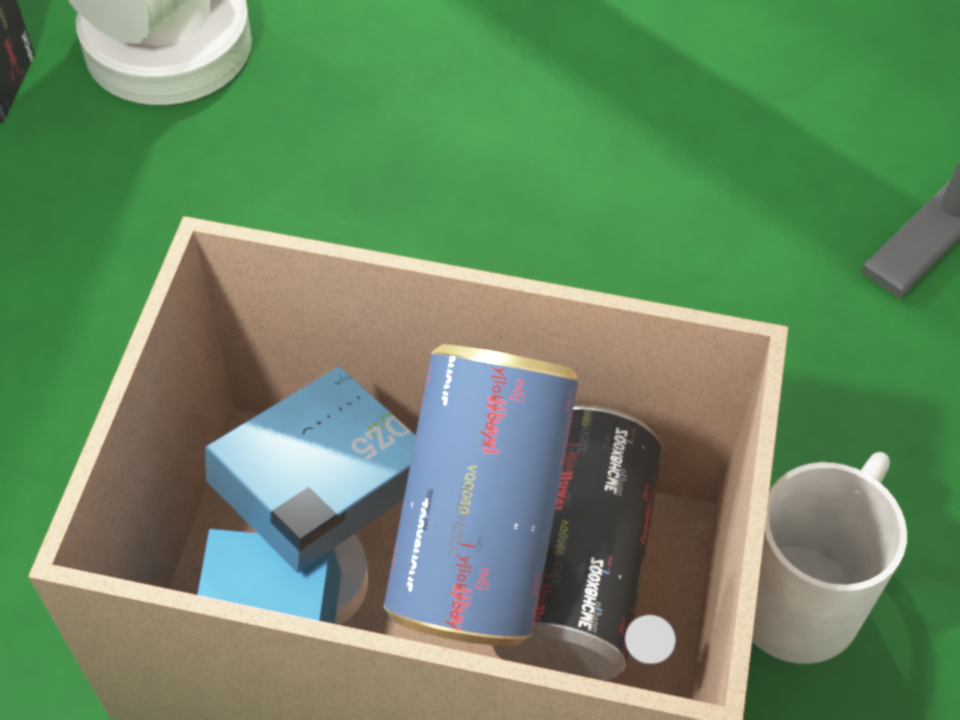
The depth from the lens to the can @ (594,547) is 0.66 m.
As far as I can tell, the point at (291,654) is 0.60 m from the camera.
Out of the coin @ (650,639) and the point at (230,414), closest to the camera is the coin @ (650,639).
